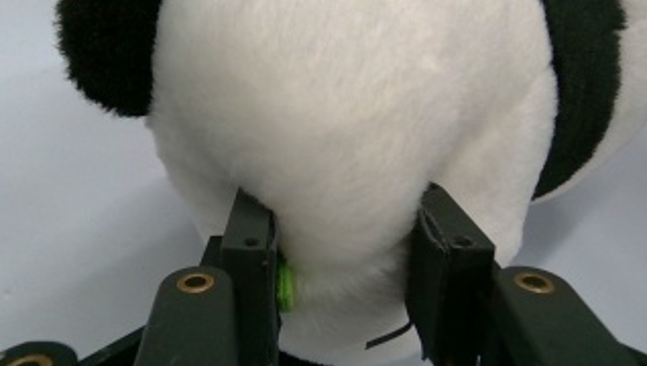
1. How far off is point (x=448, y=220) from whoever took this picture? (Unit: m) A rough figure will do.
0.08
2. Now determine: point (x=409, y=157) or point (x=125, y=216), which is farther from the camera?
point (x=125, y=216)
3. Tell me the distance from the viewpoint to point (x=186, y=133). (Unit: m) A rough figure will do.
0.09
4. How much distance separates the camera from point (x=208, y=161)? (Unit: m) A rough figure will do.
0.09
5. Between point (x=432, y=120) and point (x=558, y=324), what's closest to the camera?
point (x=558, y=324)
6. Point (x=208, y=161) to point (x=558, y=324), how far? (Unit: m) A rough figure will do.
0.07
